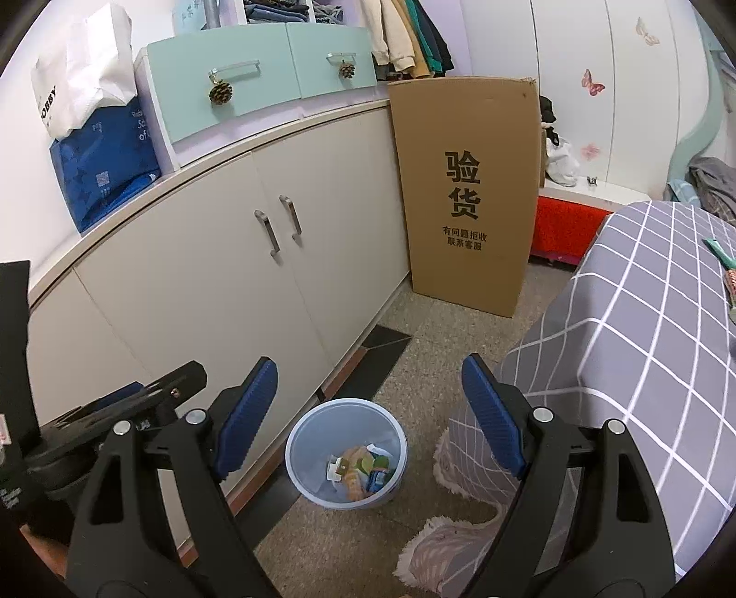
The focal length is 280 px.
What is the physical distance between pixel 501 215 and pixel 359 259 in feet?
1.526

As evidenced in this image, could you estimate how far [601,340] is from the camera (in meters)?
0.099

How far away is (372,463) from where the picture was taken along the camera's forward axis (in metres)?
0.639

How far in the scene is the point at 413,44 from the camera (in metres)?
0.738

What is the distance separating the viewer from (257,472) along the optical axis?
2.127 feet

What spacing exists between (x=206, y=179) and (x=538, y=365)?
515 millimetres

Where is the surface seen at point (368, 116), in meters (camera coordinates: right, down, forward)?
(-0.006, -0.483, 0.715)

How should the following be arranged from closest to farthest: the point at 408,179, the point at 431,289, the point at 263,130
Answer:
the point at 263,130 → the point at 408,179 → the point at 431,289

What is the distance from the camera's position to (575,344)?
11.4 cm

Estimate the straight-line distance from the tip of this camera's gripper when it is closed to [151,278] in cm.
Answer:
42.2

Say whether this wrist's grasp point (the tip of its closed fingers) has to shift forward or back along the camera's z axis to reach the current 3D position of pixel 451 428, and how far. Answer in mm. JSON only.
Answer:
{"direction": "forward", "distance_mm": 237}

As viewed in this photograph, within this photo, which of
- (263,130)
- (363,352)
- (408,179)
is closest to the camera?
(263,130)

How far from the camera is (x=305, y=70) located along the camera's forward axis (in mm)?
585

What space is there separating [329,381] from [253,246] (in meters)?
0.536

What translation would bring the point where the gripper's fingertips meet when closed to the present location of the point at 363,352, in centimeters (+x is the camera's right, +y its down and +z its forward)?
(-2.6, 21.2, 87.6)

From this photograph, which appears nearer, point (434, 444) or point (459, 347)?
point (434, 444)

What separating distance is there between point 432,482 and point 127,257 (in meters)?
0.836

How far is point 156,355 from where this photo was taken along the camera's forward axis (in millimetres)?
380

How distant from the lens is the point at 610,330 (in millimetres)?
101

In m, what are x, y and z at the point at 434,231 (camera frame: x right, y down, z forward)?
(0.224, -0.183, 0.966)

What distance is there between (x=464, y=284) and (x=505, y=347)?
0.936 feet

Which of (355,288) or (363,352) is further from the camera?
(363,352)

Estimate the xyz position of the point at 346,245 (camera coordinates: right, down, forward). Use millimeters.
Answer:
(-68, -106, 785)

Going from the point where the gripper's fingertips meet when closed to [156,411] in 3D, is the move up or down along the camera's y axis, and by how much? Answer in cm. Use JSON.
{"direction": "down", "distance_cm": 2.0}

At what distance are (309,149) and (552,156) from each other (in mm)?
1008

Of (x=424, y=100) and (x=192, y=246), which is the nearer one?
(x=192, y=246)

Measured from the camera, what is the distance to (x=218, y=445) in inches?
2.41
